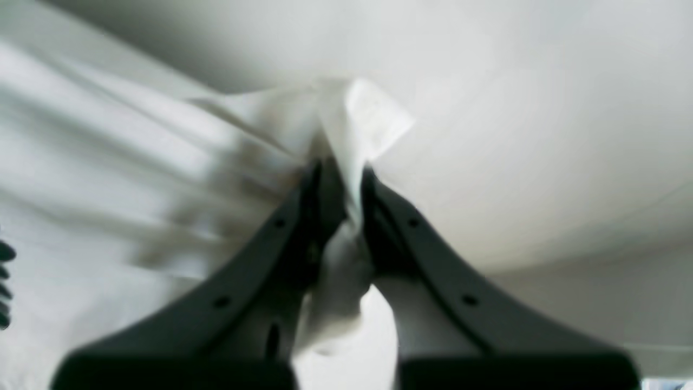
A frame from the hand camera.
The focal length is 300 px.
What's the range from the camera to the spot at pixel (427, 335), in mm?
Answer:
The depth is 65 millimeters.
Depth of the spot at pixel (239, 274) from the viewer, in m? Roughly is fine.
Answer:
Maybe 0.07 meters.
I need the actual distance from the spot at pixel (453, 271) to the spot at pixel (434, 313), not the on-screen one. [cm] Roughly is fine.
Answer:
Around 1 centimeter.
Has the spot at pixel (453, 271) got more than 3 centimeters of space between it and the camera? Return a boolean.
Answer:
true
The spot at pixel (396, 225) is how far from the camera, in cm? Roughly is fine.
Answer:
The depth is 8 centimeters.
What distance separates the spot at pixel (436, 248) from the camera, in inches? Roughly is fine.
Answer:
The depth is 3 inches.
